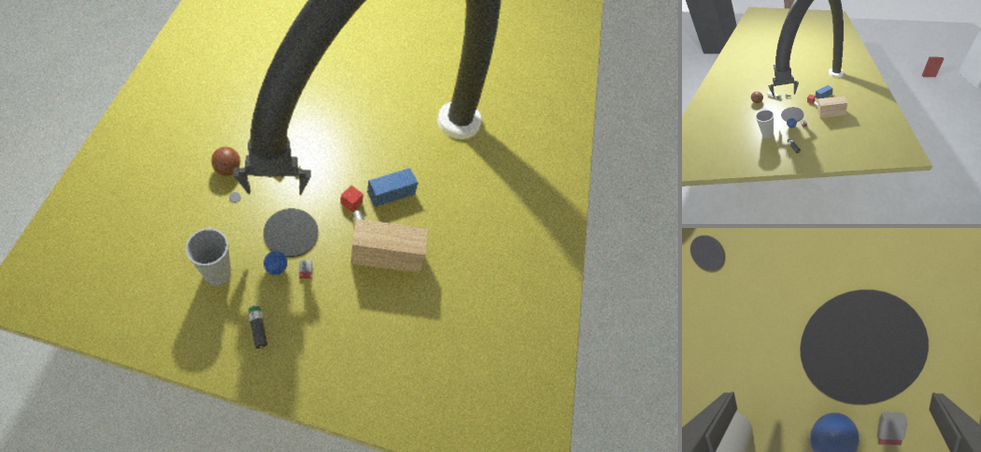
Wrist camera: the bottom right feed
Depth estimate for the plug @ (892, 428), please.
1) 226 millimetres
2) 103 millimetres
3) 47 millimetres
1
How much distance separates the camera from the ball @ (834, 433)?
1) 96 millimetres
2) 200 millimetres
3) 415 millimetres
2
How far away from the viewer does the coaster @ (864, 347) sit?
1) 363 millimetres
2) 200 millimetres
2
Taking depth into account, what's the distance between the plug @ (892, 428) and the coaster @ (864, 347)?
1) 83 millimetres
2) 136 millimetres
1
